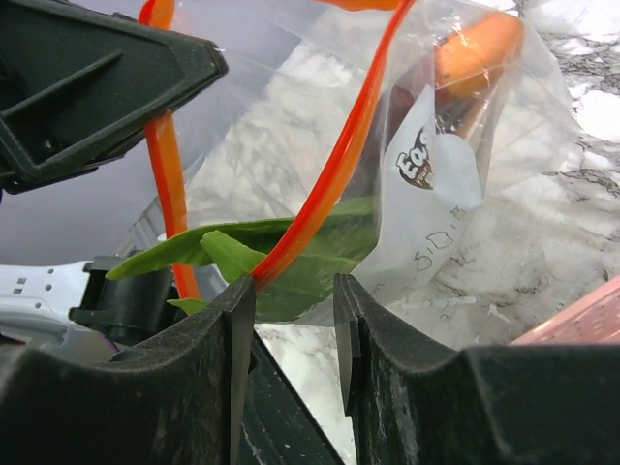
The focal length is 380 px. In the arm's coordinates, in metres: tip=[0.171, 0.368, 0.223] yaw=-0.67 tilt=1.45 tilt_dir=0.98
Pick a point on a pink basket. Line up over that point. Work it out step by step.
Pink basket: at (591, 320)
Where the gripper would land: (294, 281)
Error right in the picture ≈ 0.100 m
Error up in the picture ≈ 0.005 m (measured in the arm's xy plane; from this camera angle, the point appears below the landing spot)
Picture right, in the arm's axes = (cos(yaw), sin(yaw)) = (cos(-0.67), sin(-0.67)) = (0.784, -0.621)
Picture up, in the arm's axes = (-sin(yaw), cos(yaw)) = (0.621, 0.784)
Move = error right · picture right + error up · picture up = 0.100 · (0.784, -0.621) + 0.005 · (0.621, 0.784) = (0.082, -0.058) m
New position = tip + move = (0.171, 0.368) + (0.082, -0.058) = (0.253, 0.310) m
Length of the move = √(0.082² + (-0.058)²) = 0.100 m
Lined up to begin with (within 0.02 m)? 0.100 ≥ 0.02, so no
